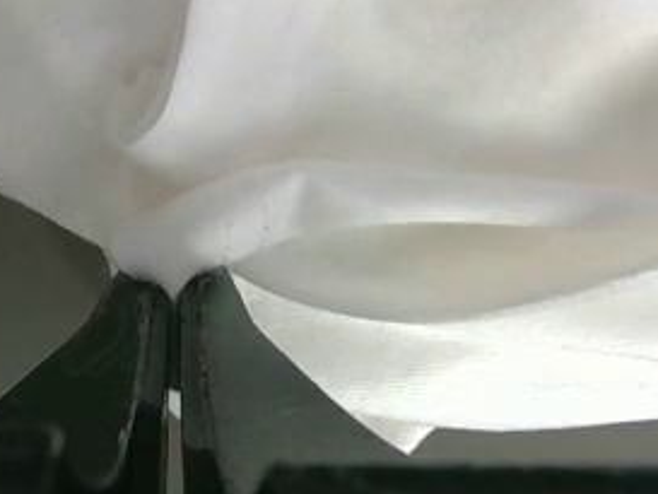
Between the surface at [119, 167] and the surface at [222, 162], what's the distance (inches)?
0.6

For this image, determine the depth of the surface at [196, 239]. (Unit: inches)
5.2

Would you say the surface at [425, 357] sits under 2.7 inches away from the camera?
No

For the log: distance between the surface at [425, 357] and the surface at [302, 51] (inches)?
2.1

What's the straight distance from the surface at [632, 181] over to the surface at [196, 239] (inches)?
2.6

